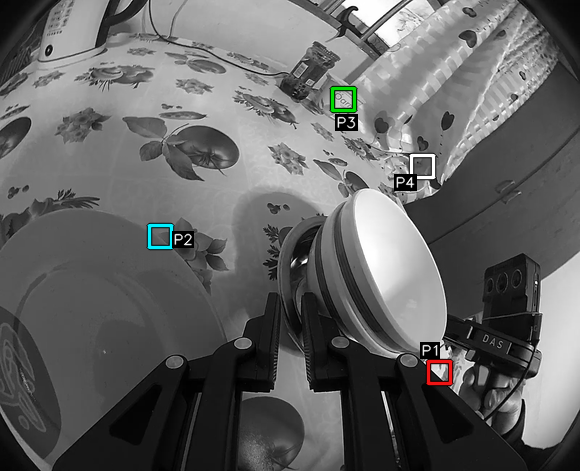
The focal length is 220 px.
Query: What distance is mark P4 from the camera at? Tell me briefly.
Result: About 60.0 cm from the camera.
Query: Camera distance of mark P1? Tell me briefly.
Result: Somewhere near 25.4 cm.
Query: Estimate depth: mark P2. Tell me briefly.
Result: 13.4 cm, roughly.
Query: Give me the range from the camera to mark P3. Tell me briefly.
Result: Around 41.1 cm.
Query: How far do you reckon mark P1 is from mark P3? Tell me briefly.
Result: Around 56.6 cm, point to point.
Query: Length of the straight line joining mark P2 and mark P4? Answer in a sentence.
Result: They're about 74.3 cm apart.
